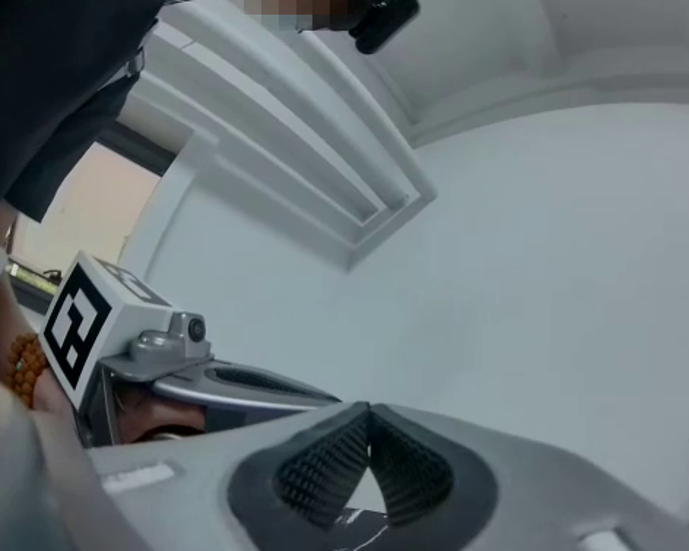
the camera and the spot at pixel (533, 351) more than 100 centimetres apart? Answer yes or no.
no

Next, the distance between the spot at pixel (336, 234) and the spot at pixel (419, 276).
My estimate is 63.8 centimetres.

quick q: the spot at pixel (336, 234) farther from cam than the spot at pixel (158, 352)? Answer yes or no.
yes

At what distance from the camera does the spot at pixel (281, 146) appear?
It's about 114.3 centimetres away.

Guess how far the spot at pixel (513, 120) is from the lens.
Around 97.7 centimetres.

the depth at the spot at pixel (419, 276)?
Somewhere near 101.9 centimetres.

